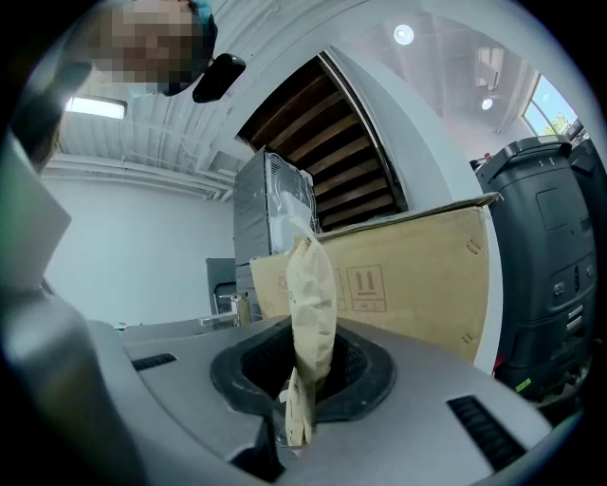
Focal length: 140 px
Q: So how far away from us is pixel 193,200 in this picture?
A: 207 centimeters.
Q: Could you tell me how far apart pixel 345,183 and pixel 193,200 really are?
A: 250 centimeters.
Q: please estimate depth for pixel 203,236
A: 210 centimeters.
Q: Does the camera see pixel 210,140 at a greater distance than pixel 239,220? (yes/no)
A: Yes.
Q: Which object, pixel 321,205 or pixel 345,183, has more distance to the camera?
A: Pixel 321,205.
